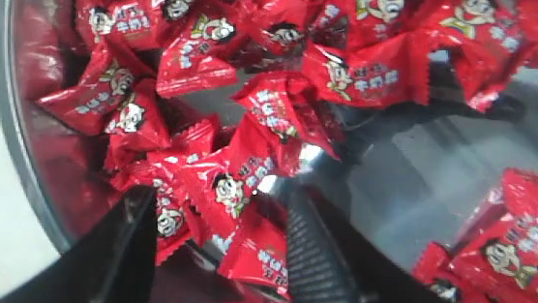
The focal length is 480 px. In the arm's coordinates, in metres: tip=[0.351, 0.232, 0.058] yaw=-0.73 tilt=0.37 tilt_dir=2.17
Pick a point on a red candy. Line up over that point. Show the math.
Red candy: pixel (83, 106)
Where the gripper would land: (274, 147)
Gap right in the picture ~ -0.068 m
Gap up in the picture ~ 0.010 m
Picture right, in the arm's axes = (cos(yaw), sin(yaw)) = (cos(-0.73), sin(-0.73)) = (0.745, -0.667)
Picture up, in the arm's axes = (-sin(yaw), cos(yaw)) = (0.667, 0.745)
Move = gap right * picture right + gap up * picture up = -0.068 * (0.745, -0.667) + 0.010 * (0.667, 0.745) = (-0.044, 0.053) m
Target = tip + move = (0.351, 0.232) + (-0.044, 0.053) = (0.307, 0.285) m
Length of the move = sqrt((-0.044)**2 + 0.053**2) = 0.069 m
Lined up already (within 0.02 m)? 0.069 >= 0.02, so no
